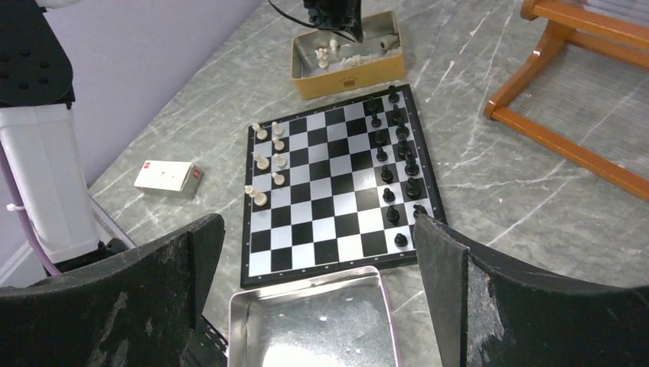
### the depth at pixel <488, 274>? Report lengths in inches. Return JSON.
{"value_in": 3.1}

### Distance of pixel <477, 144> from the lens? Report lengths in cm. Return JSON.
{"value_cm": 46.4}

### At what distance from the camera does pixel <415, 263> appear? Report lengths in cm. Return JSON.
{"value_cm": 41.1}

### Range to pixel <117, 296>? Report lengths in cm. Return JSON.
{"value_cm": 7.7}

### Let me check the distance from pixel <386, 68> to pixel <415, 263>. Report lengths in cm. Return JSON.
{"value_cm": 31.2}

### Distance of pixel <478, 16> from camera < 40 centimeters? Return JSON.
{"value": false}

